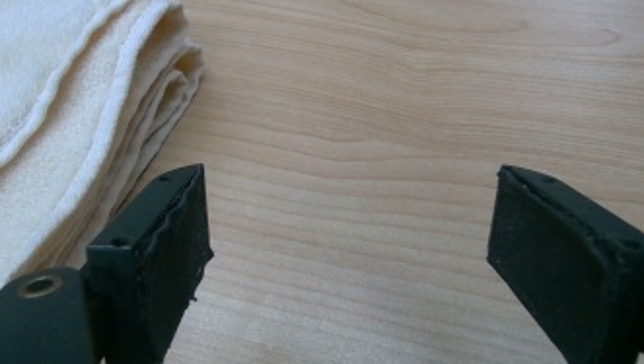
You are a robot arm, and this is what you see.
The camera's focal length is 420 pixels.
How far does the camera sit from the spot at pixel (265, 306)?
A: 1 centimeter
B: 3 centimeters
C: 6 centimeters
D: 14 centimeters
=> D
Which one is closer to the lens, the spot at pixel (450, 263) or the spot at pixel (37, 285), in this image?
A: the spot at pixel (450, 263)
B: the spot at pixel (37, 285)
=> B
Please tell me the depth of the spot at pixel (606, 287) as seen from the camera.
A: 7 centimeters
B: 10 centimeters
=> A
